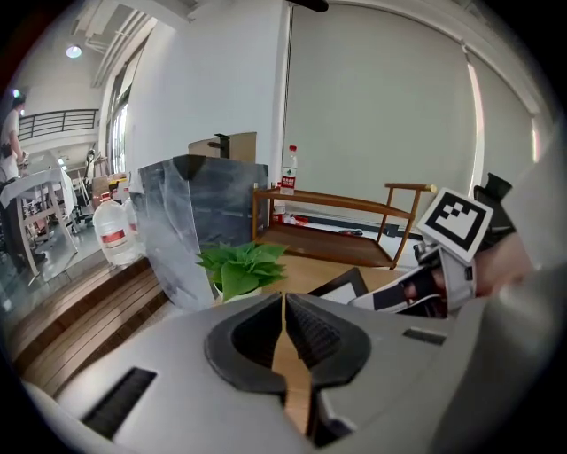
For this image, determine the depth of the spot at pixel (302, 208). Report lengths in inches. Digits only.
37.1
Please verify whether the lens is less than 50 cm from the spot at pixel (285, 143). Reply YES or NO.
NO
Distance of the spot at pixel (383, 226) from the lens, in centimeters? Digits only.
66.8
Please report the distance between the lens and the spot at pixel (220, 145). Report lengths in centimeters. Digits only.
63.2
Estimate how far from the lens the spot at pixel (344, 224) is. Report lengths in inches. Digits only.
40.5
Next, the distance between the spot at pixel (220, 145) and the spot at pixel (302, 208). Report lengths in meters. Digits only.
0.658
